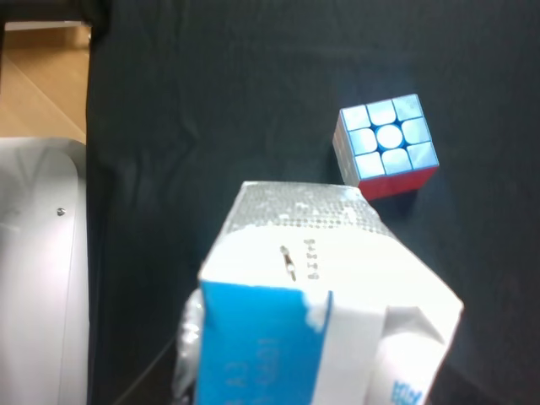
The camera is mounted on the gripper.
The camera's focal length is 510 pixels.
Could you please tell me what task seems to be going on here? Possibly reaching for an object on a dark surface
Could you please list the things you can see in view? Puzzle cube, white-and-blue boxy object, dark cloth, white panel
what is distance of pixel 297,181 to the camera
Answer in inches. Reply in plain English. The depth is 16.2in.
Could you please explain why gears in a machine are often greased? Grease reduces friction and wear between the gear teeth.
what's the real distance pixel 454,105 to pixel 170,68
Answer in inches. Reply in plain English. Roughly 9.5in in a straight line.
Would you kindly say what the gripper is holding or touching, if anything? Unclear; no grasp is plainly visible
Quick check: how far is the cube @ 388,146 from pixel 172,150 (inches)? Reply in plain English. It's about 6.9in.
